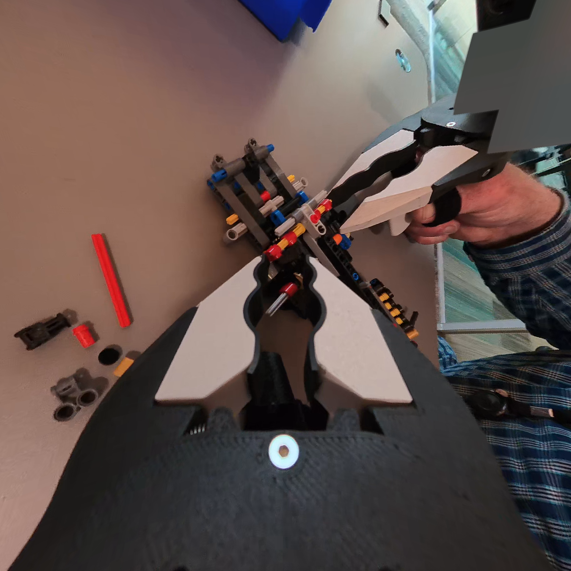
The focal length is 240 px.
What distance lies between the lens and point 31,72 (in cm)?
11.9

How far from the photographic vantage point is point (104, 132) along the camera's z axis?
0.132 metres

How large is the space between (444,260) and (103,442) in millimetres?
2274

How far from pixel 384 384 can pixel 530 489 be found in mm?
260

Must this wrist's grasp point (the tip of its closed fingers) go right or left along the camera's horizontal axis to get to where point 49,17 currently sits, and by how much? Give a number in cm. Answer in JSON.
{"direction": "left", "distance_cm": 12.6}

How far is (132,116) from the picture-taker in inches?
5.55

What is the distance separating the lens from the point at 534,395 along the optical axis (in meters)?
0.245

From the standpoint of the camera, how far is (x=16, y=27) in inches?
4.71

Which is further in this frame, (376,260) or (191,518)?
(376,260)

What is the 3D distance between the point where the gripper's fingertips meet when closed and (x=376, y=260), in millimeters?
124

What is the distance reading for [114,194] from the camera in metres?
0.128

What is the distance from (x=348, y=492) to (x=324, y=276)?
82 mm

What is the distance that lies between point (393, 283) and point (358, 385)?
7.90 inches

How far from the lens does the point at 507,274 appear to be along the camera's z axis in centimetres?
27.3

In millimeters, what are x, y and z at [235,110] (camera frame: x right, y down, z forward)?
(-37, -132, 181)

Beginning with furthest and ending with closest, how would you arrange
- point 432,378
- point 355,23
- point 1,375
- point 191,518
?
point 355,23 → point 1,375 → point 432,378 → point 191,518

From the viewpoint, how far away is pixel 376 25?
1.095ft

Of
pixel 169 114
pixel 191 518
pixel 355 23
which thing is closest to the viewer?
pixel 191 518

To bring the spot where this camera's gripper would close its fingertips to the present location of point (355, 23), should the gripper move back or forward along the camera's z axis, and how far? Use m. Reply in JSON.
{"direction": "forward", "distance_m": 0.152}

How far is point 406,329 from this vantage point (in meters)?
0.180

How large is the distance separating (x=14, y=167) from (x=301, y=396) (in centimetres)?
19.5

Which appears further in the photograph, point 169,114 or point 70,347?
point 169,114

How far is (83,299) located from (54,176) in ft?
0.203

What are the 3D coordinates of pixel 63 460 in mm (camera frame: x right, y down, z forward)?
(-92, 73, 100)

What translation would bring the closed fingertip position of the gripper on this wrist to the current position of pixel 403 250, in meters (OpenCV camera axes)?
(0.130, -0.023, 0.112)

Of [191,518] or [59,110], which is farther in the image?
[59,110]

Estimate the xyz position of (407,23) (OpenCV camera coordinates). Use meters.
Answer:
(1.195, -2.557, 2.339)
